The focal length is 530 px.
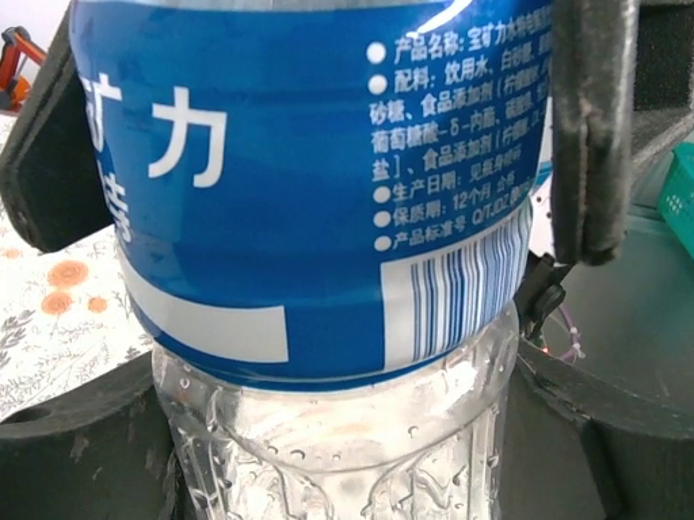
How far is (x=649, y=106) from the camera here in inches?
3.92

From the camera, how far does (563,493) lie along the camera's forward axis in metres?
0.075

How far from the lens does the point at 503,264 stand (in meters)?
0.073

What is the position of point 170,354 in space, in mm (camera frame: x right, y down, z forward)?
(-25, 14, 76)

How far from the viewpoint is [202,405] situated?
0.081m

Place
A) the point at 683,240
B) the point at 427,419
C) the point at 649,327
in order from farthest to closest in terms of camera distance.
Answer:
the point at 683,240
the point at 649,327
the point at 427,419

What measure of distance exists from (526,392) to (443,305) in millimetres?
34

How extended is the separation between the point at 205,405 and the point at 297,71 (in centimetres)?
5.3

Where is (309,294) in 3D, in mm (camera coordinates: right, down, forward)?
(-4, 4, 62)

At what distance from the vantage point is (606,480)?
6.1cm

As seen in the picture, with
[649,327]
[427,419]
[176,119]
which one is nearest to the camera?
[176,119]

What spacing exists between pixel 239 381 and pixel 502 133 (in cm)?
4.6

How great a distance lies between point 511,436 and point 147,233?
2.94 inches

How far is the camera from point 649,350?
0.637 m

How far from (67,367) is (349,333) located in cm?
50.8

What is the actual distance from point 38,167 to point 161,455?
5.0 cm

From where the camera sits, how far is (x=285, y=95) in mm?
52

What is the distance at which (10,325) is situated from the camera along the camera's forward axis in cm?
50.9

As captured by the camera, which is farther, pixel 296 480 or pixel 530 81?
pixel 296 480

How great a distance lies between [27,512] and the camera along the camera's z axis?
0.058 m

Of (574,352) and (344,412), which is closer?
(344,412)

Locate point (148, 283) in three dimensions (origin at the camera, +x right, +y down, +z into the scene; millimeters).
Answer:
(-26, 3, 69)

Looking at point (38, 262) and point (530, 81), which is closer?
point (530, 81)
